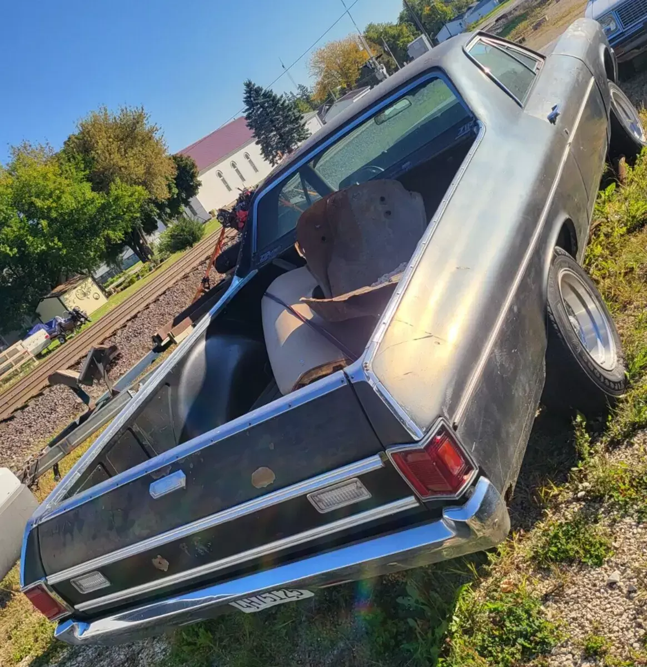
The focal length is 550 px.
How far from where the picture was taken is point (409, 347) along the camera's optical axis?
5.68 feet

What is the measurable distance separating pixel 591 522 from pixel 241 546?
4.43 feet

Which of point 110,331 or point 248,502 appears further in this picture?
point 110,331

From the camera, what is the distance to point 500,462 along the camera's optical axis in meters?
1.81

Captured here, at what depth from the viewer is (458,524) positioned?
5.47 ft

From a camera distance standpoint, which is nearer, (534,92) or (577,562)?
(577,562)

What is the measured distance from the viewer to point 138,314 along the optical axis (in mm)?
11078

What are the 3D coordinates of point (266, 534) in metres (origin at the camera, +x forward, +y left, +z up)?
(1.96, 0.20, -0.71)

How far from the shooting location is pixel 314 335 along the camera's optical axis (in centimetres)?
269

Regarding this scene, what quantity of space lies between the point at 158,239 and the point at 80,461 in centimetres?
4334

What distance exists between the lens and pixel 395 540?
1.79m

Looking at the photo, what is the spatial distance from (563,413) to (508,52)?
8.58 ft

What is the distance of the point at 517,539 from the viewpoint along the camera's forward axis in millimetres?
2297

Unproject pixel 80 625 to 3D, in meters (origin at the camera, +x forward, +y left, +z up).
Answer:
(2.46, 1.08, -1.29)

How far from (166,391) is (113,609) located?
1.08 metres

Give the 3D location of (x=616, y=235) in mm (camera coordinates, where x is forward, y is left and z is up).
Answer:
(3740, -1980, 662)

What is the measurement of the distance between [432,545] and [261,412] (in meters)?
0.68

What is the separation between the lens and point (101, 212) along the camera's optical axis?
34688 mm

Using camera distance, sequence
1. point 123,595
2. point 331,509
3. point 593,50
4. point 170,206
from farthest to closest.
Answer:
point 170,206, point 593,50, point 123,595, point 331,509

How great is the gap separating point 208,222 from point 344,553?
43.8 meters

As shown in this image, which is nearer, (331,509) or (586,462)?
(331,509)

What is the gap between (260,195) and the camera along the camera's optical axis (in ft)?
12.9

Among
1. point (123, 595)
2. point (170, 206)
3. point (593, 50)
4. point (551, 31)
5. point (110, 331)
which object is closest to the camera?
point (123, 595)
